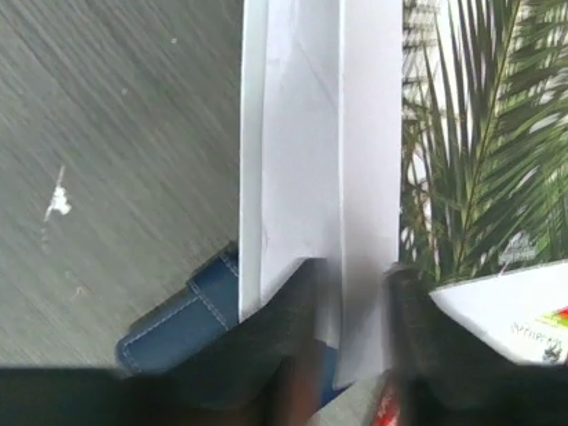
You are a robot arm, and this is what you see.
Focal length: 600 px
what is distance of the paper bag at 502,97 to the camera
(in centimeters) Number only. 18
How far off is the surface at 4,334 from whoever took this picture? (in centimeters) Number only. 26
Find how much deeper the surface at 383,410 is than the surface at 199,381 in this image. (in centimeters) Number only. 20
